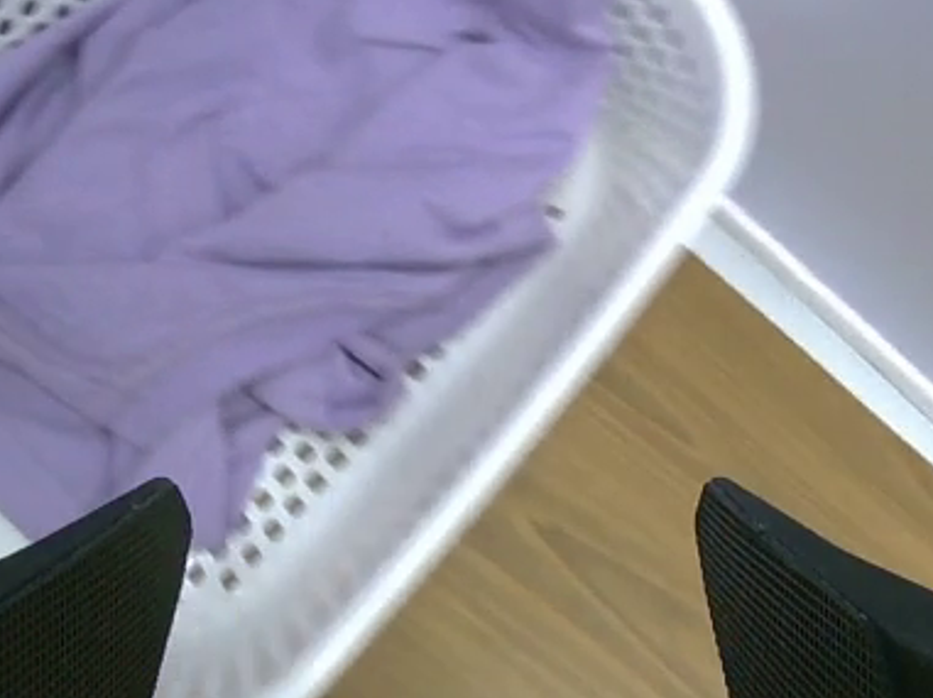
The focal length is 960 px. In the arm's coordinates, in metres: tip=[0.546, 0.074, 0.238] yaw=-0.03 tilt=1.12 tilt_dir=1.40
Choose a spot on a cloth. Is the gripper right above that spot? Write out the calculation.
Cloth: at (179, 231)
Spot straight below the gripper: (297, 562)
Gap right in the image ≈ -0.049 m
Gap up in the image ≈ 0.122 m
Image right, in the arm's axes = (cos(yaw), sin(yaw)) = (cos(-0.03), sin(-0.03)) = (1.000, -0.030)
Image up, in the arm's axes = (-sin(yaw), cos(yaw)) = (0.030, 1.000)
Move = gap right · image right + gap up · image up = -0.049 · (1.000, -0.030) + 0.122 · (0.030, 1.000) = (-0.045, 0.123) m
Goal = tip + move = (0.546, 0.074) + (-0.045, 0.123) = (0.501, 0.197) m
Length of the move = √((-0.045)² + 0.123²) = 0.131 m
Lined up (within 0.02 m)? 0.131 ≥ 0.02, so no
